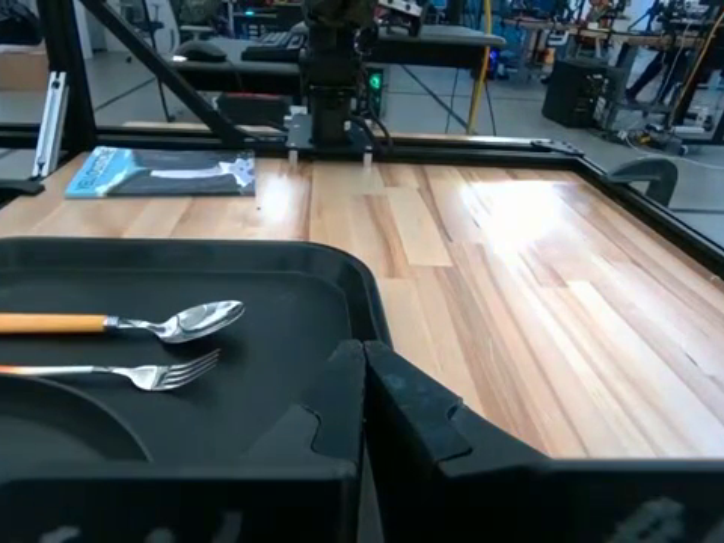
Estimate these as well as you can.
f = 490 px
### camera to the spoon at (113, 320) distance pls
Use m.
About 0.322 meters.

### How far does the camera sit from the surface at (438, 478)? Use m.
Around 0.062 meters.

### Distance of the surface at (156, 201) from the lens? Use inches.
It's roughly 21.1 inches from the lens.

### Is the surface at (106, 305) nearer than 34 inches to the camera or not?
Yes.

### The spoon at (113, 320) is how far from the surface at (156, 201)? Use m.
Somewhere around 0.250 meters.

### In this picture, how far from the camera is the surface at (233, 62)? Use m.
Maybe 1.087 meters.

